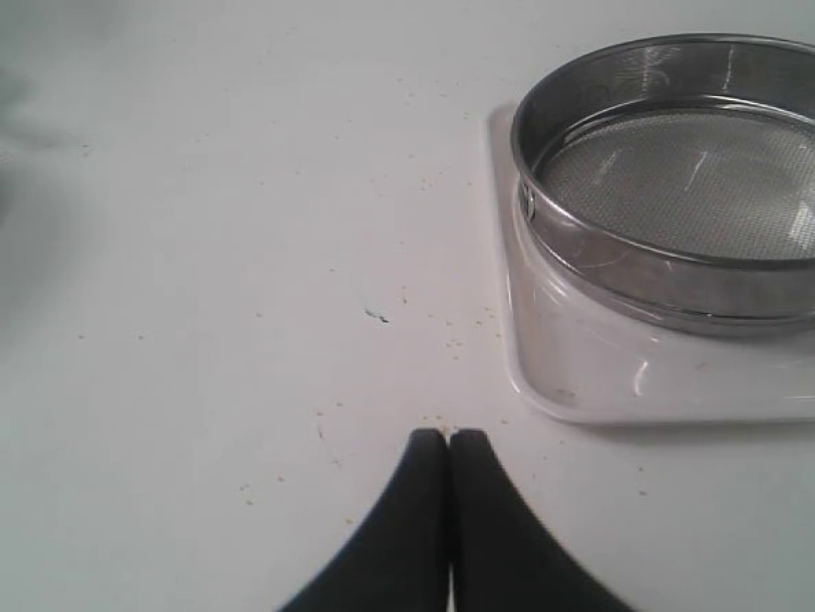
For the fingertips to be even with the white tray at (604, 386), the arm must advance 157 millimeters.
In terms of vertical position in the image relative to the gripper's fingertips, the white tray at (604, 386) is further up.
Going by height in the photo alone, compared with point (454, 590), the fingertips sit higher.
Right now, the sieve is 320 millimeters from the gripper tips.
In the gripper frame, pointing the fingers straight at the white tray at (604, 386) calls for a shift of 70 millimeters to the right and 65 millimeters down.
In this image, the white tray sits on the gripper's right.
